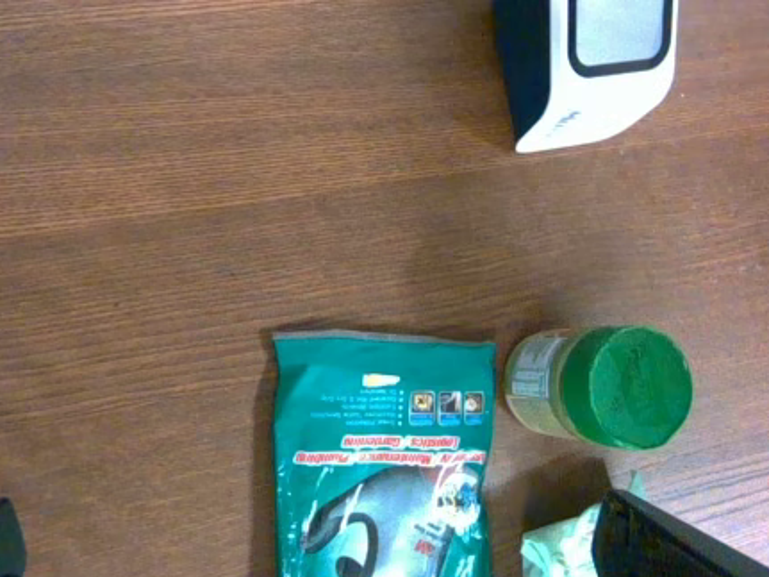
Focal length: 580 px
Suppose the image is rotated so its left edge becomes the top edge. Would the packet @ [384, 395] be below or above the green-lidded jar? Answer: above
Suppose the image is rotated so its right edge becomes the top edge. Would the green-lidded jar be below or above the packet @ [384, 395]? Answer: above
